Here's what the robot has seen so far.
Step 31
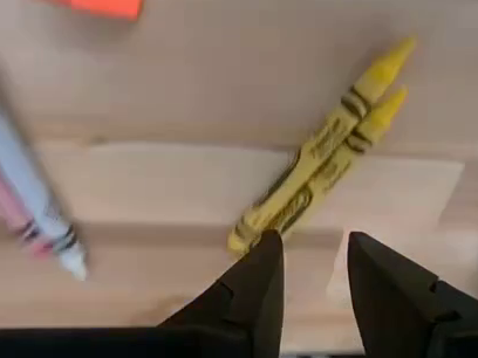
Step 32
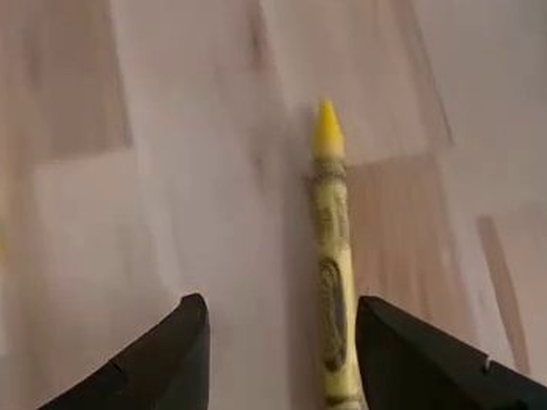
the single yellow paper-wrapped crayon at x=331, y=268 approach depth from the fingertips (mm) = 24
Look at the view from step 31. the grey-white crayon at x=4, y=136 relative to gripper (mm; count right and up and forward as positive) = -91, 30, 9
